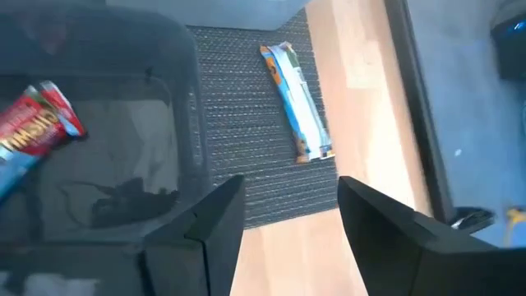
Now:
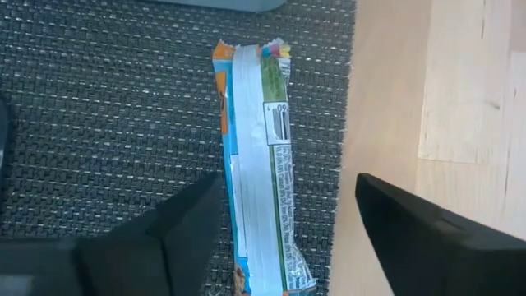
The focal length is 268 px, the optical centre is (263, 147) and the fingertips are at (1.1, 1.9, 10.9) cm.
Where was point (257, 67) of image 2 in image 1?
[285, 53]
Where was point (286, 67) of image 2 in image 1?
[294, 53]
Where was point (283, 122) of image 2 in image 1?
[301, 74]
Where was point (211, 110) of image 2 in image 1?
[263, 77]
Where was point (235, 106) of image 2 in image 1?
[282, 70]
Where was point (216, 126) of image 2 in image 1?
[267, 84]
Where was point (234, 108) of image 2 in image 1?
[282, 71]
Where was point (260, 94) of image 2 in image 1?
[290, 64]
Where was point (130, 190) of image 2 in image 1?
[237, 121]
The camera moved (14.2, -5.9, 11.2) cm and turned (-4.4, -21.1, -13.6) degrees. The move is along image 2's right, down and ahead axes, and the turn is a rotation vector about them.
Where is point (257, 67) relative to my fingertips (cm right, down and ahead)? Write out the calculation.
Same point in image 1: (285, 53)
Lens distortion: small
With the camera's turn undone = (285, 53) rotated by (4.4, 21.1, 13.6) degrees = (423, 38)
Shift in x = 423 − 257 = 166 px
Pixels from centre = 423 − 263 = 160 px
Depth = (focal length × move right − pixels from centre × move ahead) / shift = (268 × 14.2 − 160 × 11.2) / 166 = (3805.6 − 1792) / 166 = 2013.6 / 166 = 12.1 cm
Right of the camera = (x − centre x) × depth / focal length = (257 − 263) × 12.1 / 268 = -0.3 cm
Down from the camera = (y − centre y) × depth / focal length = (67 − 147) × 12.1 / 268 = -3.6 cm
From the fingertips = (right, down, depth) − fingertips = (-0.3, -3.6, 12.1) − (1.1, 1.9, 10.9) = (-1.4, -5.5, 1.2) cm
Is that point where the fingertips would close? no
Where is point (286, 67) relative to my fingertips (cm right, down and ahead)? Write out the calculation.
Same point in image 1: (294, 53)
Lens distortion: small
With the camera's turn undone = (294, 53) rotated by (4.4, 21.1, 13.6) degrees = (435, 39)
Shift in x = 435 − 286 = 149 px
Pixels from centre = 435 − 263 = 172 px
Depth = (focal length × move right − pixels from centre × move ahead) / shift = (268 × 14.2 − 172 × 11.2) / 149 = (3805.6 − 1926.4) / 149 = 1879.2 / 149 = 12.6 cm
Right of the camera = (x − centre x) × depth / focal length = (286 − 263) × 12.6 / 268 = 1.1 cm
Down from the camera = (y − centre y) × depth / focal length = (67 − 147) × 12.6 / 268 = -3.8 cm
From the fingertips = (right, down, depth) − fingertips = (1.1, -3.8, 12.6) − (1.1, 1.9, 10.9) = (0.0, -5.7, 1.7) cm
Is that point where the fingertips would close? no
